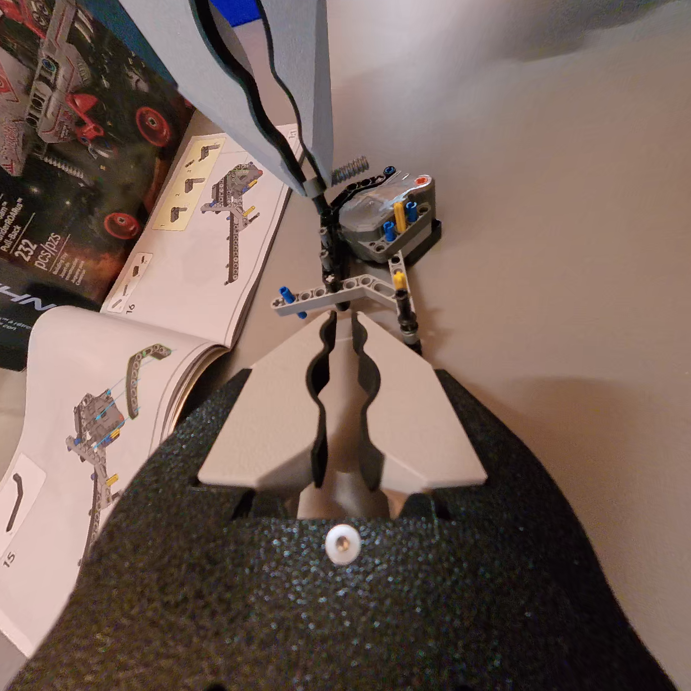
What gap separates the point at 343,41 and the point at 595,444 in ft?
1.21

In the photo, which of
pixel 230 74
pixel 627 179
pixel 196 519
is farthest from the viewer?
pixel 627 179

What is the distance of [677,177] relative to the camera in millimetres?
149

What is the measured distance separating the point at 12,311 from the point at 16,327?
0.64 inches

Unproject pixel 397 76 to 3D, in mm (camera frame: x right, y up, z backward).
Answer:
(41, 215, -232)

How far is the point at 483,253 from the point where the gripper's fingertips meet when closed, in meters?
0.09

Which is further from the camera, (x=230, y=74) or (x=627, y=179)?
(x=627, y=179)

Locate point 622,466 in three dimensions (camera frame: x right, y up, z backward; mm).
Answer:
(113, -49, -118)

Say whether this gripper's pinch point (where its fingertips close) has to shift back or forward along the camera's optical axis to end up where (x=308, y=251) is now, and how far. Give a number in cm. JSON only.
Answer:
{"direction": "forward", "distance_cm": 4.5}

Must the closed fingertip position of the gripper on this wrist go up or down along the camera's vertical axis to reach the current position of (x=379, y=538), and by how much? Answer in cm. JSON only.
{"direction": "down", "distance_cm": 4.8}

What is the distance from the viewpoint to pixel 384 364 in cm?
9.9

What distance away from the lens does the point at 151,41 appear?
0.10 m

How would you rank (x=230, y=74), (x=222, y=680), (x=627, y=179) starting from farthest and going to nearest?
(x=627, y=179) > (x=230, y=74) > (x=222, y=680)

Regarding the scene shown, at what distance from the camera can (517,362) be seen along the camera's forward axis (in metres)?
0.14

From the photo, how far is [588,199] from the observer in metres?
0.16

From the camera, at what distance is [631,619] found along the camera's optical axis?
103mm

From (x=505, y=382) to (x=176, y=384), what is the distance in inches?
6.58

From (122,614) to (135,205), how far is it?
0.29 meters

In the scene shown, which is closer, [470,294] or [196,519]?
[196,519]

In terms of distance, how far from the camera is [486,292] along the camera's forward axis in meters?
0.16

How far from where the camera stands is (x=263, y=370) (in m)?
0.10

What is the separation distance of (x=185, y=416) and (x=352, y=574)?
16.3 centimetres

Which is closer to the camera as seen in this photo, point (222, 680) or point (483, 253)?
point (222, 680)

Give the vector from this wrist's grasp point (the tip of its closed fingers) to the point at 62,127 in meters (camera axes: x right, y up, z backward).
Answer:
(-0.189, 0.131, -0.041)

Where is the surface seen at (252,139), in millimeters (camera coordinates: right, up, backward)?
(-40, 89, -126)

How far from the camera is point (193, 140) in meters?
0.28

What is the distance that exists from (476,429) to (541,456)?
0.248ft
